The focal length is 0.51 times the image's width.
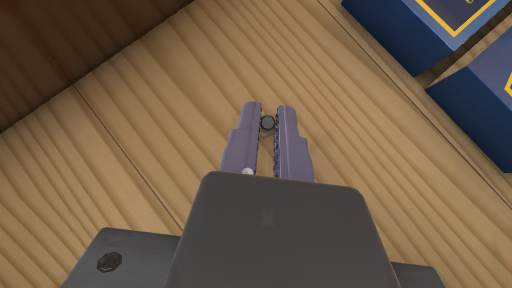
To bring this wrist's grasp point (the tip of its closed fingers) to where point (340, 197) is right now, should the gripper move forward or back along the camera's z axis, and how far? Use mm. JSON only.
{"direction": "back", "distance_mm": 120}

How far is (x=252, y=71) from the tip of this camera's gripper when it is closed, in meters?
0.093

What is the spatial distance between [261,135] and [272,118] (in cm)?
4.6

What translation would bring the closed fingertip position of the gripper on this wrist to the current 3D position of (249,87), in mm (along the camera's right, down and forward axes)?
(-14, -34, 75)

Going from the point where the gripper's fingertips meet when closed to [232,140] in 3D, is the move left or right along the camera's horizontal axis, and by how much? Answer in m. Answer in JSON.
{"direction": "left", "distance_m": 0.018}

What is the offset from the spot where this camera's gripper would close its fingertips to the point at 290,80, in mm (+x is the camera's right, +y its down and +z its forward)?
(24, -41, 77)

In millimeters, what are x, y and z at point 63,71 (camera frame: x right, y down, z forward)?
(-162, -61, 223)

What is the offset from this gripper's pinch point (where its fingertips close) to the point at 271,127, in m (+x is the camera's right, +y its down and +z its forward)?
(0.002, 0.008, -0.009)

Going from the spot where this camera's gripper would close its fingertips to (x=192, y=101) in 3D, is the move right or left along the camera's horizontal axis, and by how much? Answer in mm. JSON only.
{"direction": "left", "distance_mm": 65}

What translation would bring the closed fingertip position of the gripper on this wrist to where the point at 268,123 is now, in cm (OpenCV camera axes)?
(0.0, 0.6, -0.9)

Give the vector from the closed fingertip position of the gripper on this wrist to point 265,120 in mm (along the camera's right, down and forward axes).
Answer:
(-2, 4, -9)

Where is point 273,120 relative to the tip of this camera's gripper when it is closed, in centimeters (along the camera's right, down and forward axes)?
(0.3, 0.4, -0.9)

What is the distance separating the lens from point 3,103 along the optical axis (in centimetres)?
21.0

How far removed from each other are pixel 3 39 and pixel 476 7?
1.106 feet

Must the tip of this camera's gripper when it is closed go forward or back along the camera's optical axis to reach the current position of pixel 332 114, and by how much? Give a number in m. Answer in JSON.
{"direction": "forward", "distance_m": 0.073}

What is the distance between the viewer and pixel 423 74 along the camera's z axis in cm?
24.9

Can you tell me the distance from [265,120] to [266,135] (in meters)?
0.046

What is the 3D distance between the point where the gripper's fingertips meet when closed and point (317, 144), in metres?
0.085

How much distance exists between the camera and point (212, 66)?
0.245 metres

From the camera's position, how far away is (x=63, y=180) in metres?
0.225
